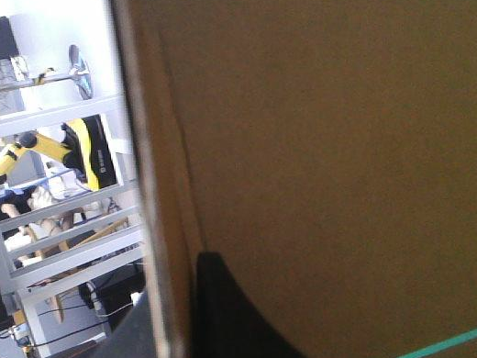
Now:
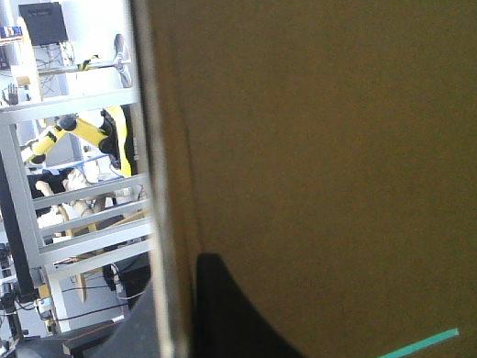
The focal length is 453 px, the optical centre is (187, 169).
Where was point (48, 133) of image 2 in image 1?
[7, 152]
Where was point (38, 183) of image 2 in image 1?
[3, 205]
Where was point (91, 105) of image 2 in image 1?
[51, 119]
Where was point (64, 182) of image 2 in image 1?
[29, 201]
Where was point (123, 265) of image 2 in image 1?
[100, 282]
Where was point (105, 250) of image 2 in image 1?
[80, 268]
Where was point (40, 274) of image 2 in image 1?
[13, 300]
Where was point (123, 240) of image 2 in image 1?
[97, 257]
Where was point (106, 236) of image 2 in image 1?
[79, 254]
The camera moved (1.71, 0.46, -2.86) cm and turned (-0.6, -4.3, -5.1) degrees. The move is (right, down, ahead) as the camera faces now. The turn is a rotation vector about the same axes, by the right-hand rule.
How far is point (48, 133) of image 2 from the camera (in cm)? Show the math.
Match in image 1: (7, 152)
Lens distortion: small
Corrected for the turn = (7, 152) rotated by (0.6, 4.3, 5.1) degrees = (48, 134)
Shift in y = 134 - 133 = 1 px, too small to triangulate
Depth ≈ 318.5 cm
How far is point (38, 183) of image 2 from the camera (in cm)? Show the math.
Match in image 1: (3, 205)
Lens distortion: small
Corrected for the turn = (3, 205) rotated by (0.6, 4.3, 5.1) degrees = (39, 185)
Shift in y = 185 - 183 = 2 px, too small to triangulate
Depth ≈ 355.2 cm
